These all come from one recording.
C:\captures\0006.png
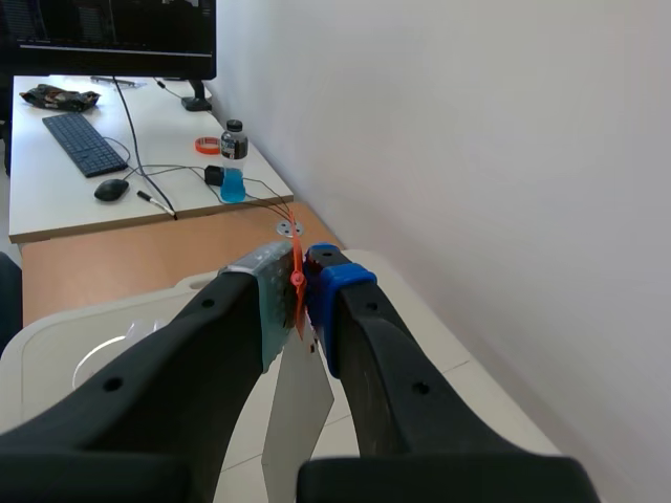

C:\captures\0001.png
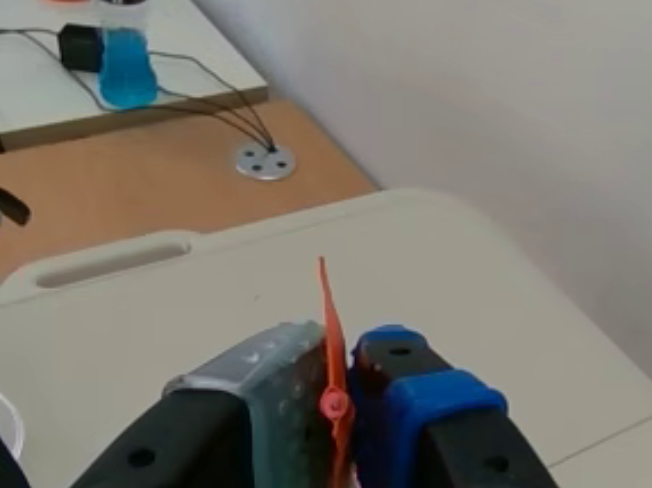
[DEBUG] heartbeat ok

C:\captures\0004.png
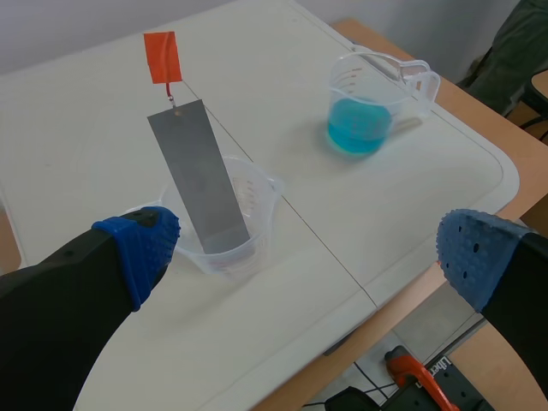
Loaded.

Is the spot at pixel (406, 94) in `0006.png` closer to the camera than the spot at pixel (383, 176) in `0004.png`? no
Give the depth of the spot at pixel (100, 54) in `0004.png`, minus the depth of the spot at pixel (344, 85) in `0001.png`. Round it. -23 in
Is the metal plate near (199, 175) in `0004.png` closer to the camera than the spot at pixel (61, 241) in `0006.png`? yes
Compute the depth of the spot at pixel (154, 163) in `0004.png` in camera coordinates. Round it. ~16 in
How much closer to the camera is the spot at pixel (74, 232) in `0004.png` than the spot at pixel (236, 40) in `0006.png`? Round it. 43 in
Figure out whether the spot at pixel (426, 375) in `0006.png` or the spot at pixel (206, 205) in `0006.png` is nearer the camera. the spot at pixel (426, 375) in `0006.png`
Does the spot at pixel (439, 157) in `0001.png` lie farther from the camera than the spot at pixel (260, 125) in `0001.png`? no
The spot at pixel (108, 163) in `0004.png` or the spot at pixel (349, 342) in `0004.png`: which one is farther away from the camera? the spot at pixel (349, 342) in `0004.png`
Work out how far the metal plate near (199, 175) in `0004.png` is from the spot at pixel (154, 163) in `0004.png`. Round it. ~5 in
